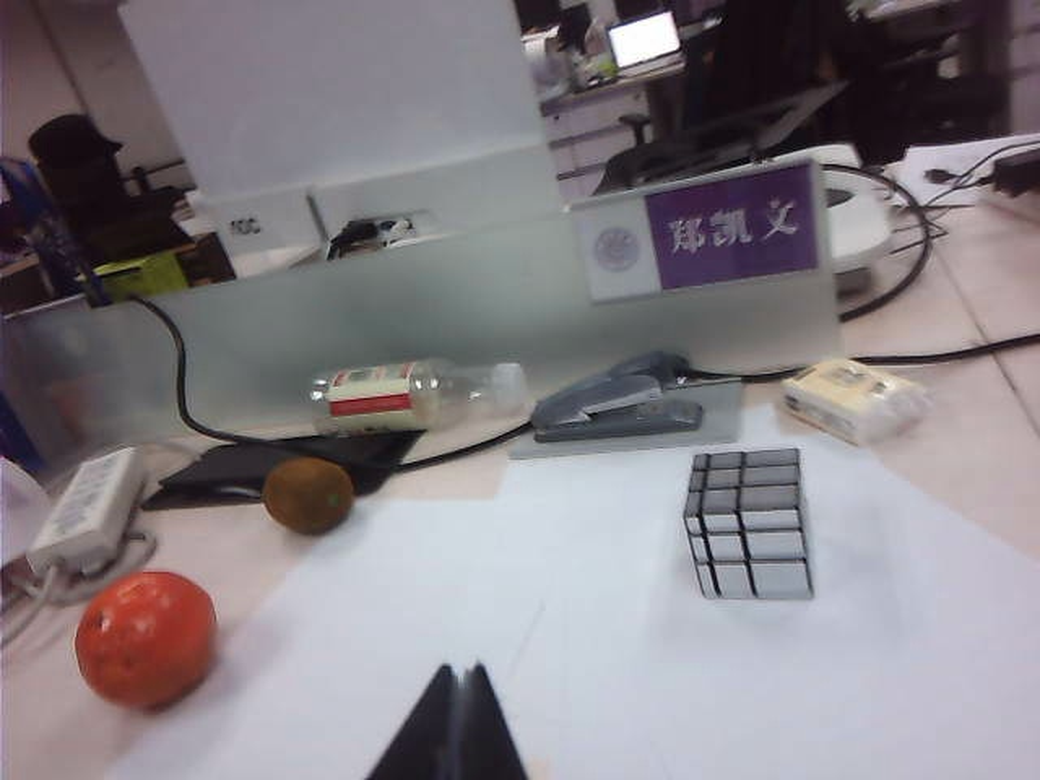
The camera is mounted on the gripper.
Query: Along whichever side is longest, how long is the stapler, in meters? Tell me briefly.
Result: Somewhere around 0.119 m.
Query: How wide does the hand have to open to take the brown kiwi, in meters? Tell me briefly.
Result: Approximately 0.069 m.
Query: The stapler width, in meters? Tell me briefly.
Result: 0.055 m
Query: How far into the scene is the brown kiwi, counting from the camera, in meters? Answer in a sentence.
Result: Its depth is about 0.559 m.
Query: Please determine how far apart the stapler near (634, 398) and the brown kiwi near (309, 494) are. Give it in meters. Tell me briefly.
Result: Straight line: 0.257 m.
